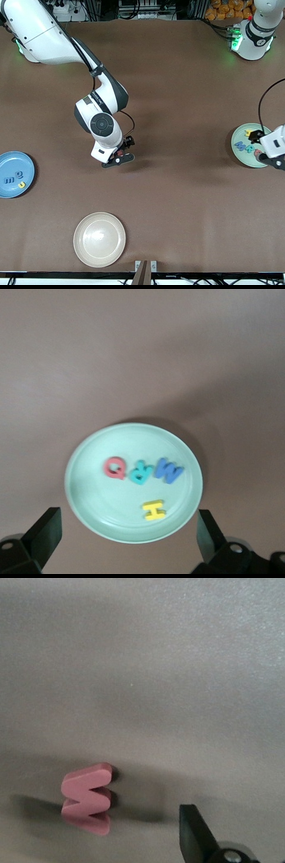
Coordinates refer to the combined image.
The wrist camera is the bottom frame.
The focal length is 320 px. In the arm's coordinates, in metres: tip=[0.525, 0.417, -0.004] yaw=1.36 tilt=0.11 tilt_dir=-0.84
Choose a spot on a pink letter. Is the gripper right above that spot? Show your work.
Pink letter: at (87, 798)
Spot straight below the gripper: (86, 809)
Offset right in the picture ≈ 0.002 m
Offset up in the picture ≈ 0.012 m
Picture right, in the arm's axes = (cos(yaw), sin(yaw)) = (cos(1.36), sin(1.36)) = (0.209, 0.978)
Picture up, in the arm's axes = (-sin(yaw), cos(yaw)) = (-0.978, 0.209)
Move = offset right × picture right + offset up × picture up = 0.002 × (0.209, 0.978) + 0.012 × (-0.978, 0.209) = (-0.011, 0.004) m
Target = tip + move = (0.525, 0.417) + (-0.011, 0.004) = (0.514, 0.421) m
Distance to move = √((-0.011)² + 0.004²) = 0.012 m
Lined up (within 0.02 m)? 0.012 < 0.02, so yes
